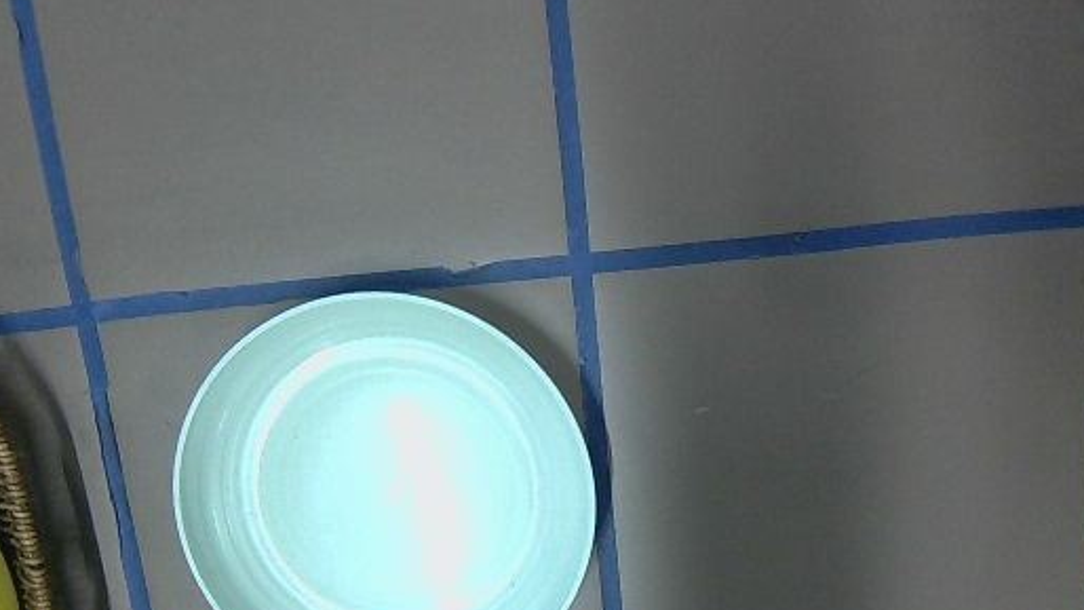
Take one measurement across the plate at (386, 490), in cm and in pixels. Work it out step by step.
True size: about 19.4 cm
Opposite edges: (179, 449), (591, 540)
Apparent size = sqrt((591 - 179)^2 + (540 - 449)^2) = 422 px
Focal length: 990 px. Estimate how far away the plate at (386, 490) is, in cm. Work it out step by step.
Distance from the camera = focal length * true size / apparent size = 990 * 19.4 / 422 = 45.5 cm
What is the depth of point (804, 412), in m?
0.463
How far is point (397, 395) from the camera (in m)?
0.460
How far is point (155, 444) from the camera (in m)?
0.476
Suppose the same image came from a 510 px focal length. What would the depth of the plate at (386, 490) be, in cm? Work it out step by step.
Distance from the camera = focal length * true size / apparent size = 510 * 19.4 / 422 = 23.4 cm
